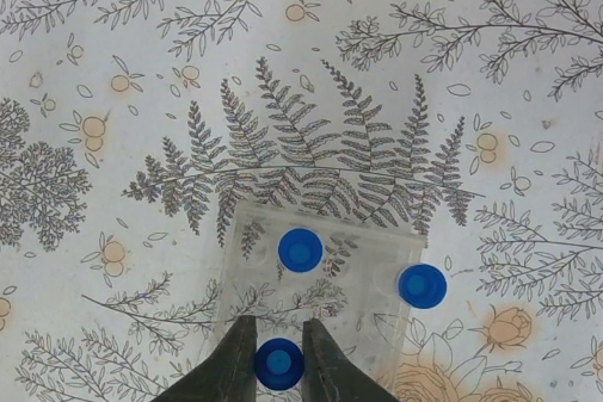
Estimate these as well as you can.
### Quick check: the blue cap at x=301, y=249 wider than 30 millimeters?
no

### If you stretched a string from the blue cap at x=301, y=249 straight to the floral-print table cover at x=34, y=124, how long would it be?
Around 165 millimeters, point to point.

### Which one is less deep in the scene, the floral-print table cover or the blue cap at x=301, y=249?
Closer: the blue cap

